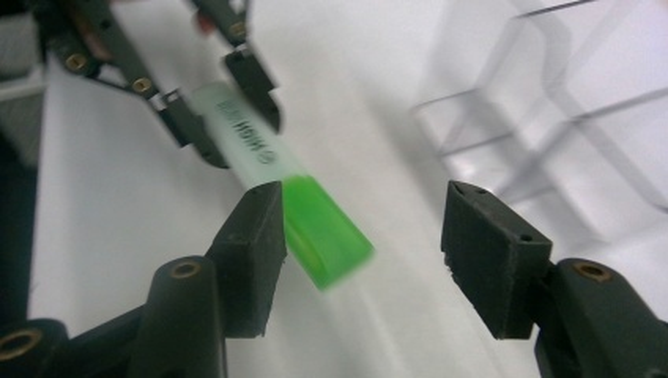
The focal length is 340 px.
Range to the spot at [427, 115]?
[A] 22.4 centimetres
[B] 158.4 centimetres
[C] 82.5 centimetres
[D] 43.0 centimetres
[A]
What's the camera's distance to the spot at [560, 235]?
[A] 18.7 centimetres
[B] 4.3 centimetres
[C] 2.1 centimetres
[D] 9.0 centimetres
[A]
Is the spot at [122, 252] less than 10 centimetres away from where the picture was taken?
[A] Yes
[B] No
[B]
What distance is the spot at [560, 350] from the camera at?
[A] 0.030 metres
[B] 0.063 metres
[B]
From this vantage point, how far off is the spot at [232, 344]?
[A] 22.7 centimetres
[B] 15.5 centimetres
[B]
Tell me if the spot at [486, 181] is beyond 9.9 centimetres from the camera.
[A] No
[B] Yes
[B]
